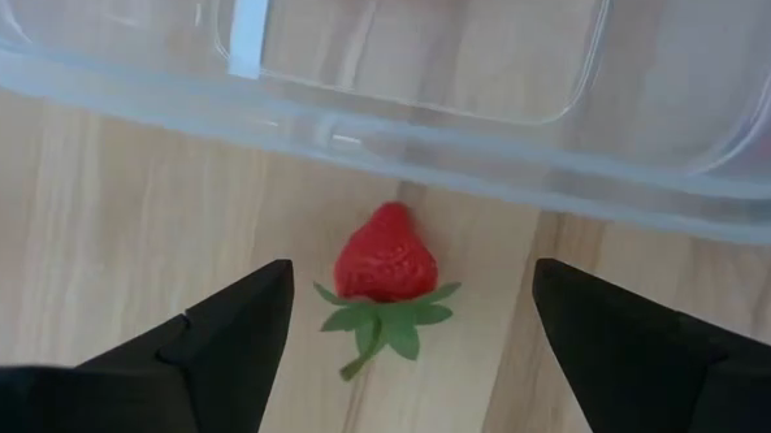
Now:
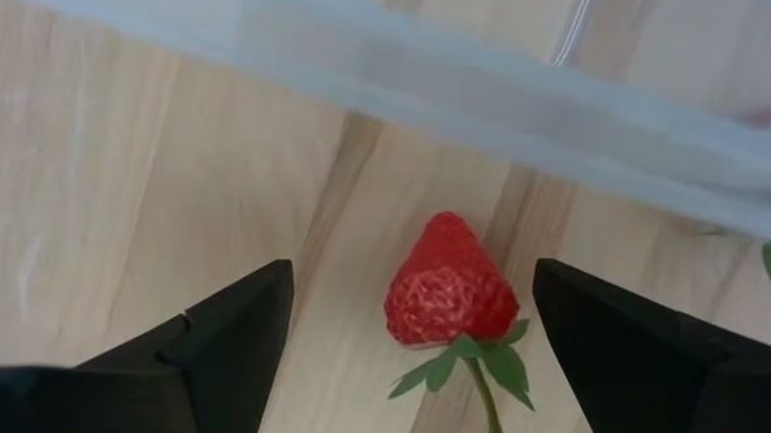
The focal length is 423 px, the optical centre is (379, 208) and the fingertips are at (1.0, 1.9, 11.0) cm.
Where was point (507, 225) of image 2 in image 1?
[548, 245]
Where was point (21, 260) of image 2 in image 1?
[173, 289]
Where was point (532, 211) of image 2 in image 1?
[567, 235]
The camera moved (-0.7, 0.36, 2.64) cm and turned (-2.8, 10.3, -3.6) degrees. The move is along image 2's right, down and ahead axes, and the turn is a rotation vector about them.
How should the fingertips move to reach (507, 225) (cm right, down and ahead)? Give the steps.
Match in image 1: (548, 245)
Lens distortion: small
Without the rotation = (548, 245) rotated by (2.8, -10.3, 3.6) degrees = (463, 230)
Disparity in x = 463 - 507 = -44 px
Pixels from centre = 463 - 379 = 84 px
Depth = (focal length * move right - pixels from centre * move ahead) / disparity = (423 * (-0.7) - 84 * 2.64) / (-44) = (-296.1 - 221.76) / (-44) = -517.86 / (-44) = 11.8 cm
Right of the camera = (x - centre x) * depth / focal length = (507 - 379) * 11.8 / 423 = 3.6 cm
Down from the camera = (y - centre y) * depth / focal length = (225 - 208) * 11.8 / 423 = 0.5 cm
From the fingertips = (right, down, depth) - fingertips = (3.6, 0.5, 11.8) - (1.0, 1.9, 11.0) = (2.6, -1.4, 0.8) cm
Between the fingers? maybe
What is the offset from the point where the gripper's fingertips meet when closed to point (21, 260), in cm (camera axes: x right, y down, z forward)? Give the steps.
Match in image 1: (173, 289)
Lens distortion: small
Without the rotation = (173, 289) rotated by (2.8, -10.3, 3.6) degrees = (66, 259)
Disparity in x = 66 - 21 = 45 px
Pixels from centre = 66 - 379 = -313 px
Depth = (focal length * move right - pixels from centre * move ahead) / disparity = (423 * (-0.7) - (-313) * 2.64) / 45 = (-296.1 - (-826.32)) / 45 = 530.22 / 45 = 11.8 cm
Right of the camera = (x - centre x) * depth / focal length = (21 - 379) * 11.8 / 423 = -10.0 cm
Down from the camera = (y - centre y) * depth / focal length = (260 - 208) * 11.8 / 423 = 1.5 cm
From the fingertips = (right, down, depth) - fingertips = (-10.0, 1.5, 11.8) - (1.0, 1.9, 11.0) = (-11.0, -0.4, 0.8) cm
Between the fingers? no
